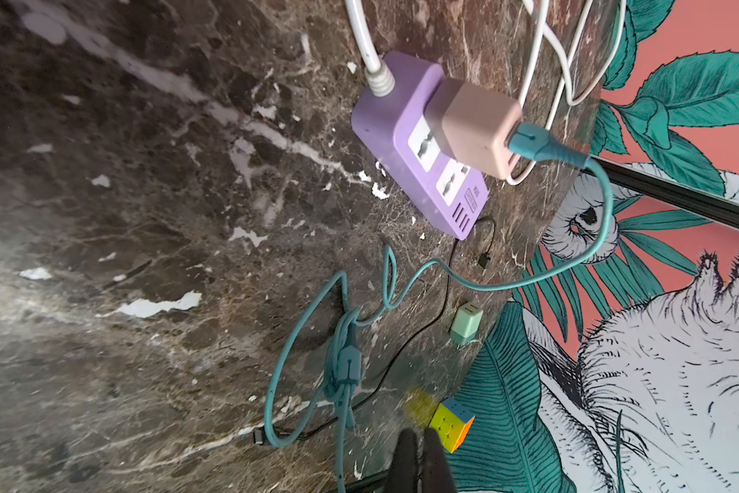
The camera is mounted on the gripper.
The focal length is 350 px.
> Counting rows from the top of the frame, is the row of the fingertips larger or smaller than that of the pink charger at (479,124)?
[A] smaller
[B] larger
B
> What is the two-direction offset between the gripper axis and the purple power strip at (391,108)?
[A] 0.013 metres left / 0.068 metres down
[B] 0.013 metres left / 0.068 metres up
B
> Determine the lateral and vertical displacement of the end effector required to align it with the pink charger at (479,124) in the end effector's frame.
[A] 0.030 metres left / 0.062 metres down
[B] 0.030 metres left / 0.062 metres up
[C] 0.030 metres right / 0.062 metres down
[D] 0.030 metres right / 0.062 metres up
D
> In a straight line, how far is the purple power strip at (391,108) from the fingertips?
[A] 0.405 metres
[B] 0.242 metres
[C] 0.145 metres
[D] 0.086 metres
C
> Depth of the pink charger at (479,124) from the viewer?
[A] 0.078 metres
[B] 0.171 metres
B
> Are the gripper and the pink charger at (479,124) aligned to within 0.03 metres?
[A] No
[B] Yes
A
